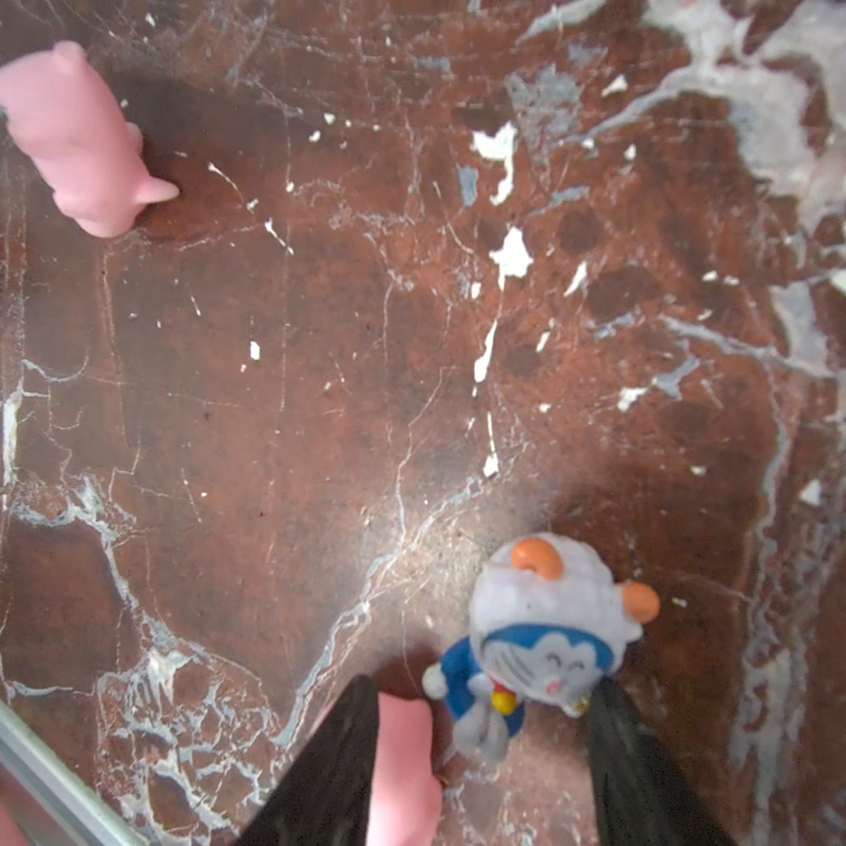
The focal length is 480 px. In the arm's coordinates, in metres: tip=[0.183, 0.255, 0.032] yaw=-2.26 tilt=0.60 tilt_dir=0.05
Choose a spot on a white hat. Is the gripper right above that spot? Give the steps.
White hat: pixel (548, 597)
Where the gripper would land: (494, 667)
Offset right in the image ≈ 0.016 m
Offset up in the image ≈ 0.022 m
Image right, in the arm's axes = (cos(yaw), sin(yaw)) = (cos(-2.26), sin(-2.26)) = (-0.636, -0.772)
Image up, in the arm's axes = (-sin(yaw), cos(yaw)) = (0.772, -0.636)
Move = offset right × image right + offset up × image up = 0.016 × (-0.636, -0.772) + 0.022 × (0.772, -0.636) = (0.007, -0.026) m
Goal = tip + move = (0.183, 0.255) + (0.007, -0.026) = (0.190, 0.229) m
Distance to move = √(0.007² + (-0.026)²) = 0.027 m
Lined up (within 0.02 m)? 0.027 ≥ 0.02, so no
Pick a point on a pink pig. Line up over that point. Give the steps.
Pink pig: pixel (403, 762)
Where the gripper would land: (494, 667)
Offset right in the image ≈ -0.021 m
Offset up in the image ≈ -0.022 m
Image right, in the arm's axes = (cos(yaw), sin(yaw)) = (cos(-2.26), sin(-2.26)) = (-0.636, -0.772)
Image up, in the arm's axes = (-sin(yaw), cos(yaw)) = (0.772, -0.636)
Move = offset right × image right + offset up × image up = -0.021 × (-0.636, -0.772) + (-0.022) × (0.772, -0.636) = (-0.004, 0.030) m
Goal = tip + move = (0.183, 0.255) + (-0.004, 0.030) = (0.179, 0.285) m
Distance to move = √((-0.004)² + 0.030²) = 0.030 m
Already lined up (within 0.02 m)? 0.030 ≥ 0.02, so no
